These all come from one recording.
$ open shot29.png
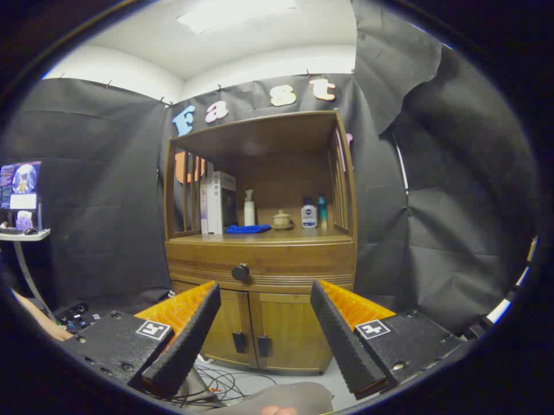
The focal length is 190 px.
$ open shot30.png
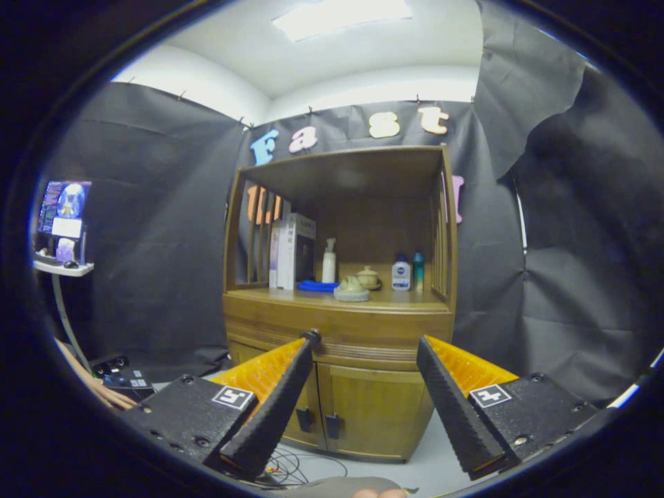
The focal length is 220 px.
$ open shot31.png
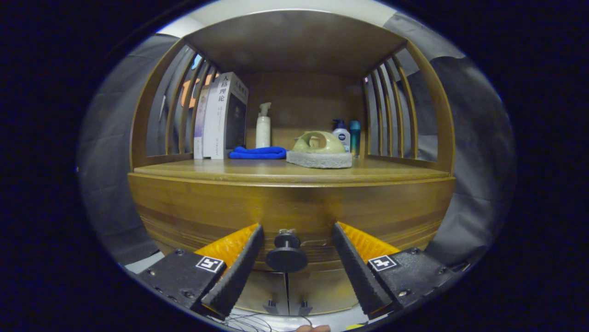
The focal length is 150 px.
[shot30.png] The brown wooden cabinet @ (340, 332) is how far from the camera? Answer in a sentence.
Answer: The brown wooden cabinet @ (340, 332) is at a depth of 42.2 cm.
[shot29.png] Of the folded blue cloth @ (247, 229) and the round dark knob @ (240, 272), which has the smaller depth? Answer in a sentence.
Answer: Looking at the folded blue cloth @ (247, 229) and the round dark knob @ (240, 272), what sits nearer the lens is the round dark knob.
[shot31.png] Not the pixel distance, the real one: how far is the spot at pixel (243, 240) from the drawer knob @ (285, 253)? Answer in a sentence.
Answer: The distance from the spot at pixel (243, 240) to the drawer knob @ (285, 253) is 3.9 cm.
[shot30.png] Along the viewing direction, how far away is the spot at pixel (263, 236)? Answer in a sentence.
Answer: The distance between the camera and the spot at pixel (263, 236) comes out to 71.3 cm.
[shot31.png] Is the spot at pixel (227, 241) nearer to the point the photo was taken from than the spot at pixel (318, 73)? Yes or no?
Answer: yes
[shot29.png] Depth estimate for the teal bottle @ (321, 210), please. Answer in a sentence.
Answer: The distance between the lens and the teal bottle @ (321, 210) is 76.2 cm.
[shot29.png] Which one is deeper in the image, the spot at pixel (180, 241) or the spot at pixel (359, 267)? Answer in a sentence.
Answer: Of the spot at pixel (359, 267) and the spot at pixel (180, 241), the one with the larger depth is the spot at pixel (359, 267).
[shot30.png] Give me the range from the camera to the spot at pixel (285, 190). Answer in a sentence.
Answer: From where the picture was taken, the spot at pixel (285, 190) is about 76.7 cm away.
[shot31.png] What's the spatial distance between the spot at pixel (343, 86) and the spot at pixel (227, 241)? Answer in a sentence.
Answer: The spot at pixel (227, 241) lies at a distance from the spot at pixel (343, 86) of about 60.3 cm.
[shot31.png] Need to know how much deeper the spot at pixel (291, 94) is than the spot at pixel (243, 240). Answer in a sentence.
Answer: Compared with the spot at pixel (243, 240), the spot at pixel (291, 94) is farther from the lens by 35.5 cm.
